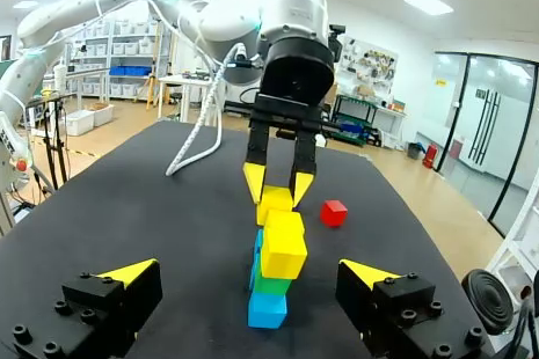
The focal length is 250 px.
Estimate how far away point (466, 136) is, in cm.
299.4
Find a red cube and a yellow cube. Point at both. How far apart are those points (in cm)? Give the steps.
Red cube: pixel (334, 212), depth ≈ 36.3 cm
Yellow cube: pixel (277, 197), depth ≈ 24.8 cm
Gap in the image plane ≈ 10.3 cm
Depth gap = 36.3 - 24.8 = 11.5 cm
Straight-line distance = sqrt(gap in the image plane^2 + depth gap^2) = sqrt(10.3^2 + 11.5^2) = 15.4 cm
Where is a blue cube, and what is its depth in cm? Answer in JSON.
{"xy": [267, 308], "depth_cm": 19.3}
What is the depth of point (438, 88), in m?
3.621
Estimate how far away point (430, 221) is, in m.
1.974
